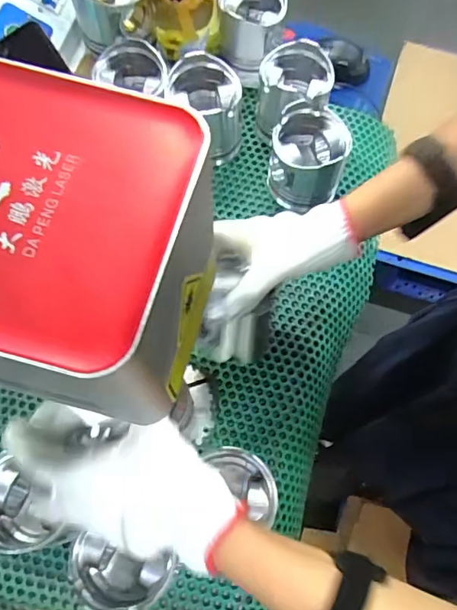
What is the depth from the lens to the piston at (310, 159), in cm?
60.2
